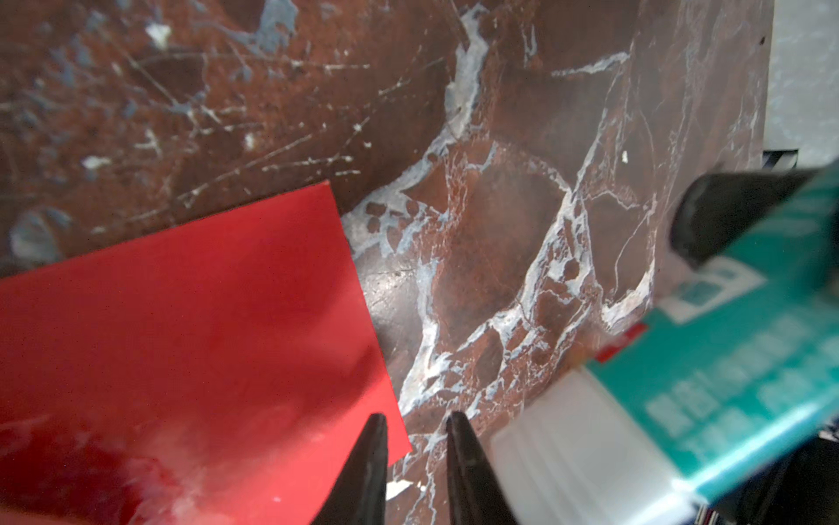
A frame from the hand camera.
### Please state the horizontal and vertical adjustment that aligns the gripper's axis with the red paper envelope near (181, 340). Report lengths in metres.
Left: 0.062 metres; up: 0.036 metres

